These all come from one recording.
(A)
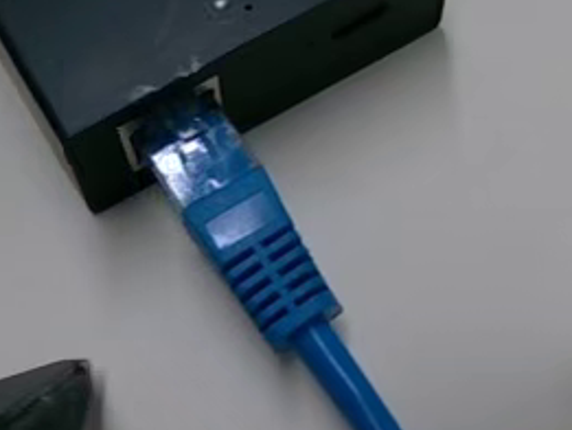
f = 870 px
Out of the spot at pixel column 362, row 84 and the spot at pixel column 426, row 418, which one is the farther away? It's the spot at pixel column 362, row 84.
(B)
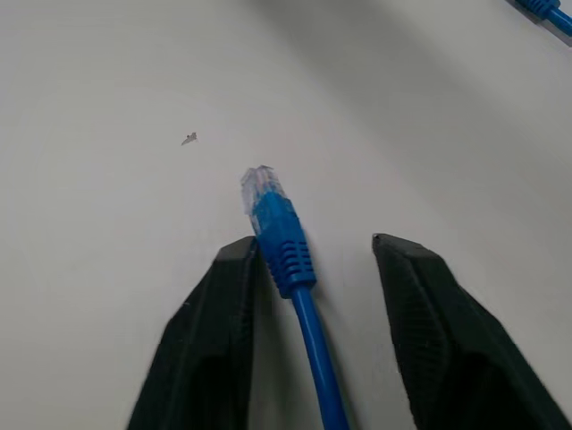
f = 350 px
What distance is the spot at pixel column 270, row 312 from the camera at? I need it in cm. Looks like 9.1 centimeters.
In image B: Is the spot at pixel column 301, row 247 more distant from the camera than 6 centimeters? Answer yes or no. yes
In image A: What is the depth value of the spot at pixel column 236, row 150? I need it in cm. The depth is 10.8 centimeters.
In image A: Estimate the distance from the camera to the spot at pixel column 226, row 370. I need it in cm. Estimated at 10.5 centimeters.
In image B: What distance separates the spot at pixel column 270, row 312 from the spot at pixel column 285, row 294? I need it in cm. They're about 0.7 centimeters apart.
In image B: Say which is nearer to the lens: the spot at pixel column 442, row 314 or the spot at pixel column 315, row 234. Going with the spot at pixel column 442, row 314.
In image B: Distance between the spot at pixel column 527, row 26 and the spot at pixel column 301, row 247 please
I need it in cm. It's about 16.2 centimeters.
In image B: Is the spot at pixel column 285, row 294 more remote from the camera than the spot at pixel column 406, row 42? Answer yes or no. no
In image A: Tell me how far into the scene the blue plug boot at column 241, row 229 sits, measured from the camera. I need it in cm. It's 10.4 centimeters away.
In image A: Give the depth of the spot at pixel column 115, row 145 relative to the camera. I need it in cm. The camera is 10.7 centimeters from the spot at pixel column 115, row 145.
